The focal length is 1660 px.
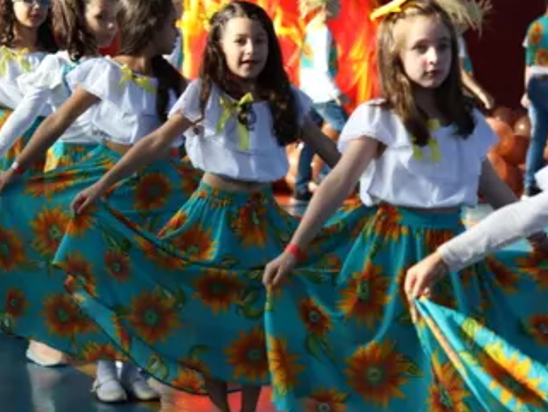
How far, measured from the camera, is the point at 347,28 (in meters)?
11.8

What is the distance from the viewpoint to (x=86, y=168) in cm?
541

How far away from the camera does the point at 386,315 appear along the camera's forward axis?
3.80 m

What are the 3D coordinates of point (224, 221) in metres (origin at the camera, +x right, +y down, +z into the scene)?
(-0.14, 0.04, 4.63)

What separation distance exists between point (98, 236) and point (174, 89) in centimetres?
67

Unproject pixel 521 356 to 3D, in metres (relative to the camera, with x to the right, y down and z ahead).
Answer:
(0.46, 0.28, 3.07)

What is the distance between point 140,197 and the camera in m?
5.23

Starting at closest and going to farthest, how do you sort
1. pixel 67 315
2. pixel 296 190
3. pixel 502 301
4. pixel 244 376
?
pixel 502 301 < pixel 244 376 < pixel 67 315 < pixel 296 190

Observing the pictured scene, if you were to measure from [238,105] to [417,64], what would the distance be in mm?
870

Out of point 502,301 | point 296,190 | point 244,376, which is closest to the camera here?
point 502,301

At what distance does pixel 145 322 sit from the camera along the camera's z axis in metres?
4.64

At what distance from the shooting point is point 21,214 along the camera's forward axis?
18.2 ft

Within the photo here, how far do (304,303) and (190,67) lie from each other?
293 inches

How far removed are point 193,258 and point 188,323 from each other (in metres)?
0.18

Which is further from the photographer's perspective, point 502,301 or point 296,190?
point 296,190

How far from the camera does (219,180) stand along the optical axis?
4687 mm

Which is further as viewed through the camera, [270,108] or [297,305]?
[270,108]

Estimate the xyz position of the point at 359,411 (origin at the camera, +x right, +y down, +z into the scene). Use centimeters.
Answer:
(19, 47, 377)

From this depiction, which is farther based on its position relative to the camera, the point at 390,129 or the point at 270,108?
the point at 270,108

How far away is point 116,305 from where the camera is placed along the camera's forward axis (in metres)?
4.69

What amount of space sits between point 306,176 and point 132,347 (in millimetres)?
7342

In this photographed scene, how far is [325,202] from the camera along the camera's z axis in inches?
153

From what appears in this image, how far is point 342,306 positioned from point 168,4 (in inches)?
61.9
